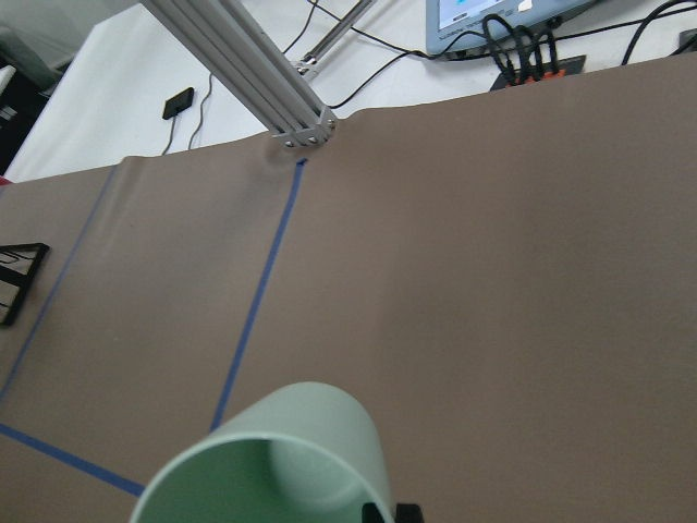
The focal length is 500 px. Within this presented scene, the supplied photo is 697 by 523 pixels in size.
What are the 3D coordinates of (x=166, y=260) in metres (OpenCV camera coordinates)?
(-0.219, 0.002, 0.602)

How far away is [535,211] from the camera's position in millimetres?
375

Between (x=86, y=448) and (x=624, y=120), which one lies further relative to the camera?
(x=86, y=448)

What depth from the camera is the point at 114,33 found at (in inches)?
57.02

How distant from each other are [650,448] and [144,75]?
124.4 centimetres

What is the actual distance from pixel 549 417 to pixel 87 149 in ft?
3.882

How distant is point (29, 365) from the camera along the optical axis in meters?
0.664

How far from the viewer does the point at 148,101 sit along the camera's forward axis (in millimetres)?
1106

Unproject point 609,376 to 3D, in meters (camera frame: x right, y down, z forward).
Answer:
(0.157, 0.070, 0.302)

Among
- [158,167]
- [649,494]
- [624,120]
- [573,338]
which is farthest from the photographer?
[158,167]

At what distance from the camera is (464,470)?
32.3cm

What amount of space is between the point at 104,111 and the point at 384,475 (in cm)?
130.1

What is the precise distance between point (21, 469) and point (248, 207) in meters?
0.399

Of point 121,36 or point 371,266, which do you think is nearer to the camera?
point 371,266

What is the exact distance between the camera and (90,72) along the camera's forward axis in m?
1.410

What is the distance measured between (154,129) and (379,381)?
855 millimetres

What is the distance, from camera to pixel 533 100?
0.419 metres

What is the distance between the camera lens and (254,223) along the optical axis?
0.544 meters

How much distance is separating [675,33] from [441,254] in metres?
0.324

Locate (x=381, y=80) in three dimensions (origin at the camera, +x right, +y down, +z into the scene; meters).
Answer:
(0.046, -0.252, 0.706)

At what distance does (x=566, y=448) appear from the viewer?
0.298 m

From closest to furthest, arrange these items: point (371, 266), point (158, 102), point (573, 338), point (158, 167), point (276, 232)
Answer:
point (573, 338) < point (371, 266) < point (276, 232) < point (158, 167) < point (158, 102)

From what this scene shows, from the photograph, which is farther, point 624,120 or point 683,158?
point 624,120
